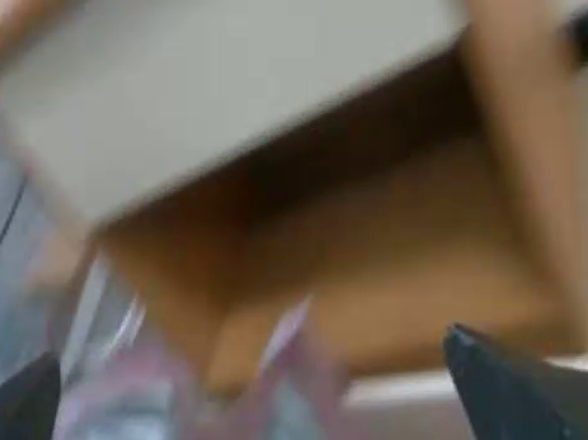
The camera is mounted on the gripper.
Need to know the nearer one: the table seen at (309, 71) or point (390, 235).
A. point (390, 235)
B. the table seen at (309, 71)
B.
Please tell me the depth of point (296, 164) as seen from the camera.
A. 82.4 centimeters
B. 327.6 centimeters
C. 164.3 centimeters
A.
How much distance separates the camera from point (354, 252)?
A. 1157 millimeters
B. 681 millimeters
B.
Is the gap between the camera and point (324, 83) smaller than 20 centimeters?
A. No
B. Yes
A.
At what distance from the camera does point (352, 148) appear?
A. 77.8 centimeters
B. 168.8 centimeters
A.
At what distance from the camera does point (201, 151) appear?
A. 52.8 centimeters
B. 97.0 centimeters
A.
